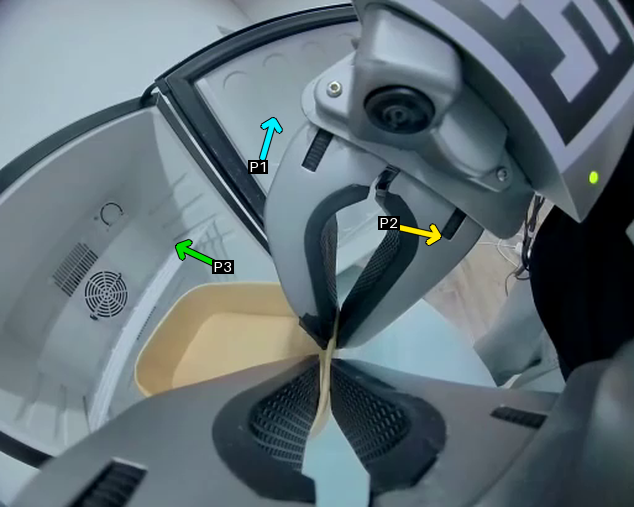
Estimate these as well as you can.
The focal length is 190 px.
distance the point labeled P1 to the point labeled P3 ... 0.279 m
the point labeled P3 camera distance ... 0.315 m
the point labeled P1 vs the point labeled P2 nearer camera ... the point labeled P2
